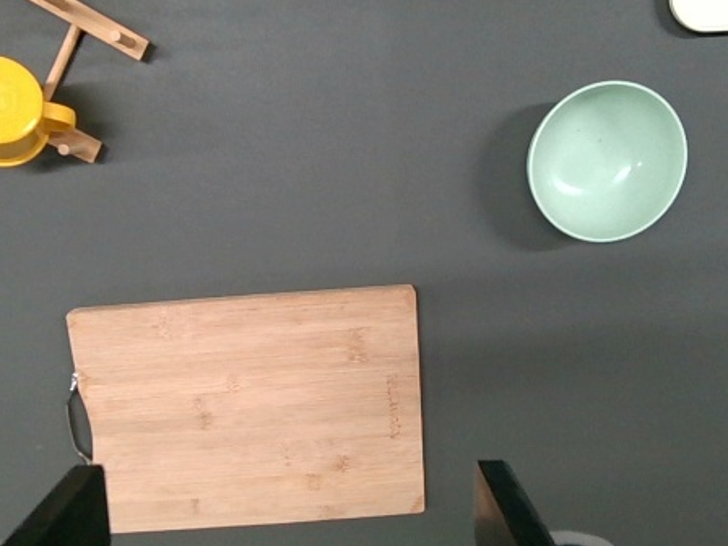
measured depth of the point at [525, 52] (mm):
564
the cutting board at [247, 408] camera depth (mm):
610
viewer distance to the point at [710, 520] (mm):
683
deeper of the point at [402, 507] and the point at [439, 38]:
point at [402, 507]
direct distance the point at [517, 335]–the cutting board at [247, 408] (mm):
272
3D distance between the point at [525, 52] and the point at [710, 520] (mm):
523
measured depth of the point at [517, 335] (mm):
623
3D distance between the point at [402, 507] and the point at [439, 38] (mm):
457
